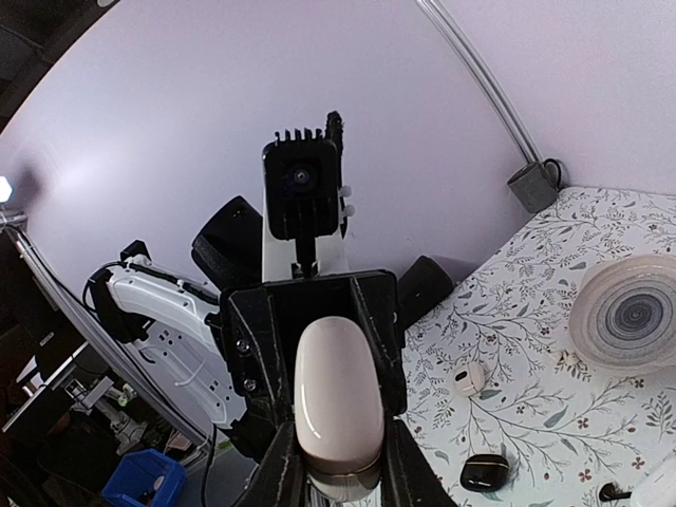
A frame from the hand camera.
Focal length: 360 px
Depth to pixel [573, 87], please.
around 19.5 in
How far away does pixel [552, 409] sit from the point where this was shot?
around 13.2 in
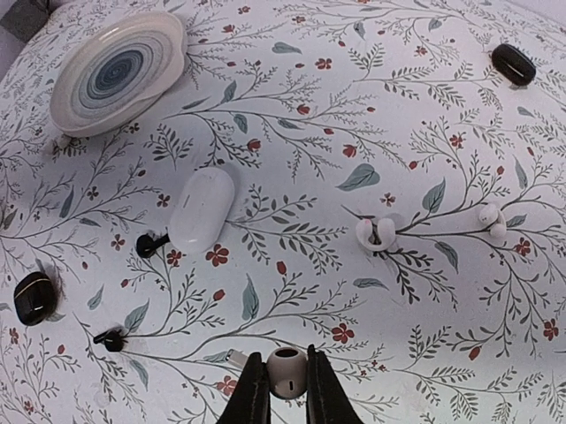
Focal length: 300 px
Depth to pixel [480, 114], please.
around 9.1 in
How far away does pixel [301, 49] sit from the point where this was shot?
around 10.8 in
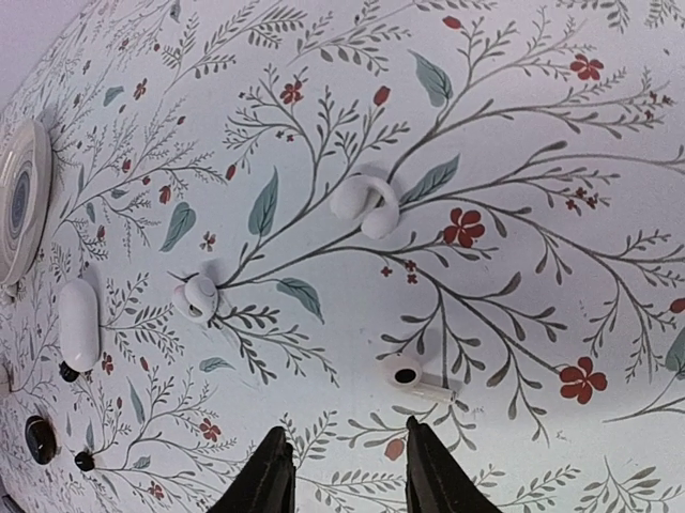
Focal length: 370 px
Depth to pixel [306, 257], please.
around 6.2 in
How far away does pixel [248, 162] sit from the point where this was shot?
around 6.8 in
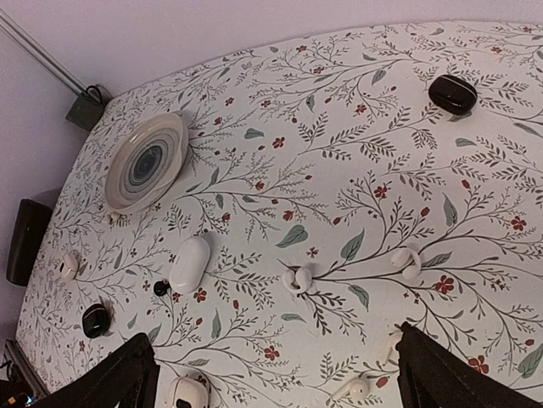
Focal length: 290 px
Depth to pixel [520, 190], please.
around 7.8 in
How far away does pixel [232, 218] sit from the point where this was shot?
around 12.8 in
